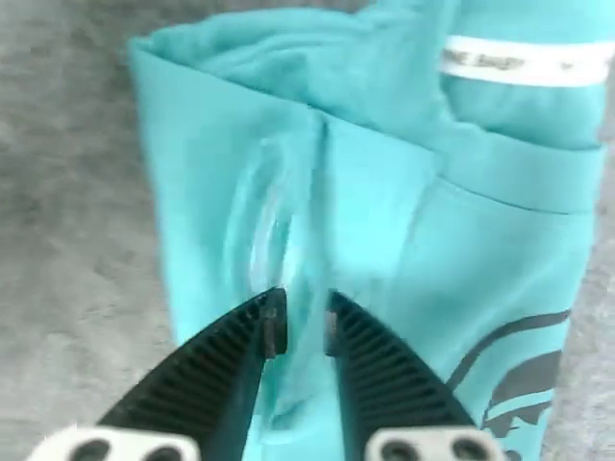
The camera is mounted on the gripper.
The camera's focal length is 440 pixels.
1. Which one is more distant from the lens: the teal shirt located at (x=404, y=220) or the point at (x=353, y=344)?
Options: the teal shirt located at (x=404, y=220) | the point at (x=353, y=344)
the teal shirt located at (x=404, y=220)
2. Identify whichever of the point at (x=81, y=446) and the point at (x=299, y=388) lies farther from the camera.
Options: the point at (x=81, y=446) | the point at (x=299, y=388)
the point at (x=299, y=388)
3. Can you tell how far the point at (x=338, y=202) is from the camera?
Options: 14.0 centimeters | 3.5 centimeters | 7.0 centimeters | 27.8 centimeters
14.0 centimeters
